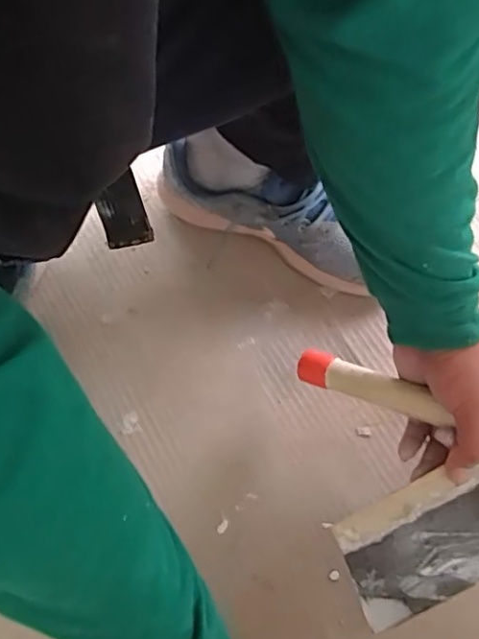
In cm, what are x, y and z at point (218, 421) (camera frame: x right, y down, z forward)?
(-2.0, 9.6, 55.4)

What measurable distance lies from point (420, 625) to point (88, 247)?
464 mm

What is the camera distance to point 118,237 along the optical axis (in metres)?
0.320

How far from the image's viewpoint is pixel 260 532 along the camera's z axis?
0.505 meters

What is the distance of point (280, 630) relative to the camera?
1.526 feet

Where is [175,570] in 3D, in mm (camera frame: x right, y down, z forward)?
(-37, 143, 332)

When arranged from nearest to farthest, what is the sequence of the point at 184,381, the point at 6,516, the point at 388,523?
the point at 6,516 < the point at 388,523 < the point at 184,381

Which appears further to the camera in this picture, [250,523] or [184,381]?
[184,381]

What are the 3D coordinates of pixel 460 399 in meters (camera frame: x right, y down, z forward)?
(0.152, 0.055, 0.407)

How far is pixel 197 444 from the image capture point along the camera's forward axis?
0.547m

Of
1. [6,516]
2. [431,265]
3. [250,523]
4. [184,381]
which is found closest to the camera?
[6,516]

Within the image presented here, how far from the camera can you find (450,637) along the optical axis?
45.7cm

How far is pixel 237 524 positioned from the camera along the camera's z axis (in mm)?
508

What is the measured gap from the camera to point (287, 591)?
48.1 centimetres

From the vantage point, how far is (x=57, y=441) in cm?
26.6

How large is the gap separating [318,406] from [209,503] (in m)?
0.133

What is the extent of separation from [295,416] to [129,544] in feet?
0.889

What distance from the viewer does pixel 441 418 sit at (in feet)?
1.420

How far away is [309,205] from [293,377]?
6.20 inches

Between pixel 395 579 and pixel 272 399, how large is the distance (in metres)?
0.189

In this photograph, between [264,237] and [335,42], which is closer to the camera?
[335,42]

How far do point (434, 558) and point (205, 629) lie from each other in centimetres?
19.4

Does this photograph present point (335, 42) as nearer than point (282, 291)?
Yes
